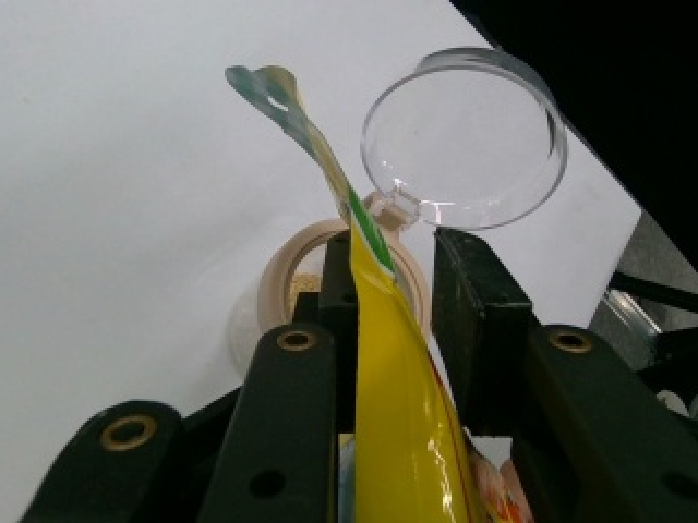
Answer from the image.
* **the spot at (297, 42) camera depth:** 35.7 centimetres
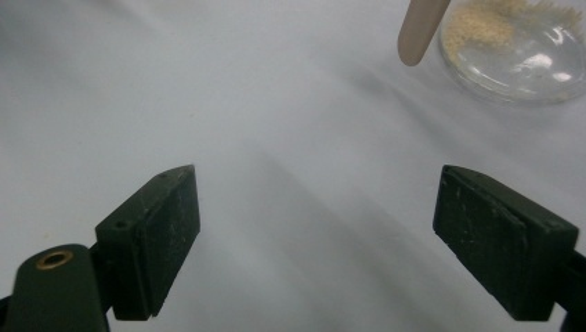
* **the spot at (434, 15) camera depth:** 11.8 centimetres
